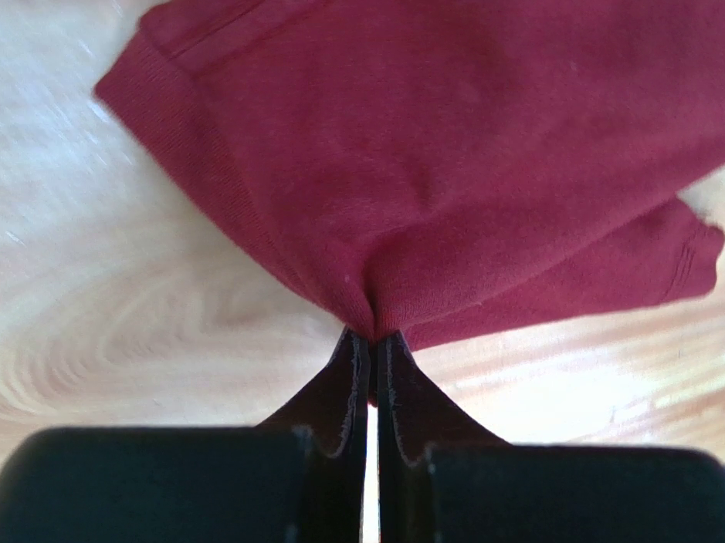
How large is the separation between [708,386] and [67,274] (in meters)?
0.289

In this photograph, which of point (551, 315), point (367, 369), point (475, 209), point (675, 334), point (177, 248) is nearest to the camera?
point (367, 369)

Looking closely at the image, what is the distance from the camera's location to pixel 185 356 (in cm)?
15.3

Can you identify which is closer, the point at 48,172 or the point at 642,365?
the point at 48,172

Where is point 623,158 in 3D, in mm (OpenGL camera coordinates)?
(90, 39, -170)

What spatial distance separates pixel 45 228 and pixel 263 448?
121mm

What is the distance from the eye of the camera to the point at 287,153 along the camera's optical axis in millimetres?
136

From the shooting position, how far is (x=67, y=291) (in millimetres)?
135

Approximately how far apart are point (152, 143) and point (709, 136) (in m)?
0.186

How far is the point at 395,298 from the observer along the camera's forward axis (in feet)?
0.491

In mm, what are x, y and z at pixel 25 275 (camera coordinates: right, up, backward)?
(-86, -1, -130)

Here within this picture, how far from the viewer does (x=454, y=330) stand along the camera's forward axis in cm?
17.8

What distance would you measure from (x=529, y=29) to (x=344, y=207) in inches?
2.90

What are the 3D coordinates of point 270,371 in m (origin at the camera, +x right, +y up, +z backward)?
(-0.030, -0.033, -0.165)

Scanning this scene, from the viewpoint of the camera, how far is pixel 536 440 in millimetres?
226

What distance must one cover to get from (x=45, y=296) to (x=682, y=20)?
207 millimetres

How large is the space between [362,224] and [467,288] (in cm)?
4.1

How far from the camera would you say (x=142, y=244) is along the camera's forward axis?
135 mm

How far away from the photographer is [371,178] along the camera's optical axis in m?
0.146

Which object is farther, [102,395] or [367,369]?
[102,395]

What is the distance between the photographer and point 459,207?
0.519ft

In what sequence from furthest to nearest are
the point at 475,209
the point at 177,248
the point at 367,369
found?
the point at 475,209, the point at 177,248, the point at 367,369

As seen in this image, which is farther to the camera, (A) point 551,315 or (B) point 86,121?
(A) point 551,315
